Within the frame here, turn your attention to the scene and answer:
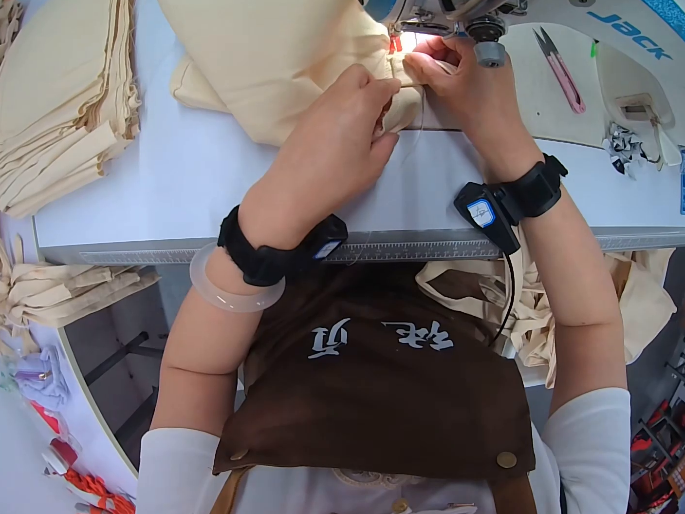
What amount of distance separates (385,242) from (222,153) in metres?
0.180

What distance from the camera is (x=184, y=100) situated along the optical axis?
22.3 cm

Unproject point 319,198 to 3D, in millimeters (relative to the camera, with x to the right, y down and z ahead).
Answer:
(-14, -35, 180)

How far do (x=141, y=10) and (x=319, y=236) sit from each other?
365 millimetres

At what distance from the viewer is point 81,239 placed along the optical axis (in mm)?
284

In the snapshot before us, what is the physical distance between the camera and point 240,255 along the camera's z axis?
19.1 centimetres

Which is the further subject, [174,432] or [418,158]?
[418,158]

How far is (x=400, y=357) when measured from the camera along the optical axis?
0.780ft

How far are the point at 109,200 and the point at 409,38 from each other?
36.8 centimetres

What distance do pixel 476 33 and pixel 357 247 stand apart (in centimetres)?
20.9

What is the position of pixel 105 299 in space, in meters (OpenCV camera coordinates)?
(-0.451, 0.087, 0.440)

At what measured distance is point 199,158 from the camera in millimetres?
262

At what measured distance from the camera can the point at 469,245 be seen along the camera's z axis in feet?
0.923

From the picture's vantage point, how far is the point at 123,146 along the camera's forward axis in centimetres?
25.2

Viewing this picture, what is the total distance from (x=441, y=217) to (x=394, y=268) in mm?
213

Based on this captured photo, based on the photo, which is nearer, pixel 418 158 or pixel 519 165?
pixel 519 165

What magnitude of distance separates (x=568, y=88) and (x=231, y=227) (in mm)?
359

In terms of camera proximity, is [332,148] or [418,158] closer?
[332,148]

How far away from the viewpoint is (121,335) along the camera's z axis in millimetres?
1155

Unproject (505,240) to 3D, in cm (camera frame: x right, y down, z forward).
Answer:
(14.4, -1.3, 23.6)

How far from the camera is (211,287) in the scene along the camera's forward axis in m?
0.217
